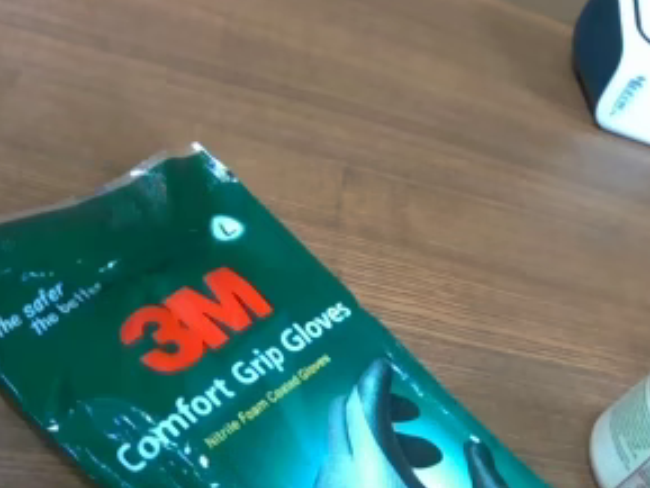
Would you say point <176, 345> or point <210, 7> is farther from the camera? Answer in JSON.
Answer: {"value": "point <210, 7>"}
Depth of point <237, 282> from the viewer in centimeters? Answer in JSON.
Answer: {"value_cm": 29.6}
distance camera point <64, 250>
[centimeters] Answer in JSON.
Answer: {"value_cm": 28.1}
Which lies at the greater depth: point <599, 46> or point <369, 106>? Answer in JSON.
Answer: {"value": "point <599, 46>"}
